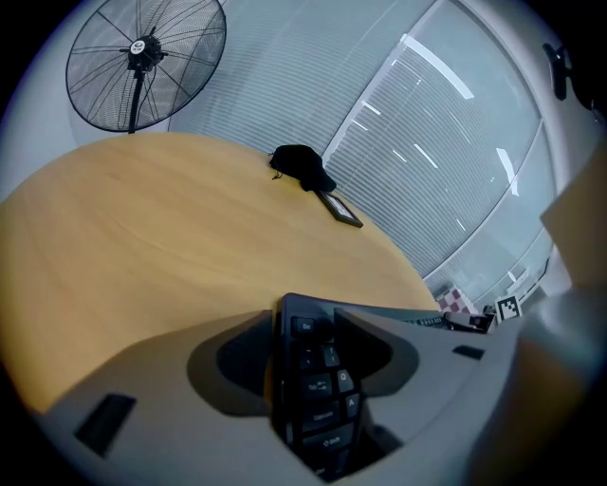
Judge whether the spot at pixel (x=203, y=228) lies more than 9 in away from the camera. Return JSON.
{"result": false}

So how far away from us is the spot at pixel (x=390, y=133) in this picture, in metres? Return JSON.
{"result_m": 0.508}

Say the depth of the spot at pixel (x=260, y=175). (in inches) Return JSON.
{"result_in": 12.6}

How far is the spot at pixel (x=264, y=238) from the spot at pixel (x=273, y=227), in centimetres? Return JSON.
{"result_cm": 3.2}

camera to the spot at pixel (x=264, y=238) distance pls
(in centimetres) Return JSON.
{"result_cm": 17.3}

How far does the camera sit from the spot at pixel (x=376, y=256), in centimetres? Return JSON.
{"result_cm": 32.0}

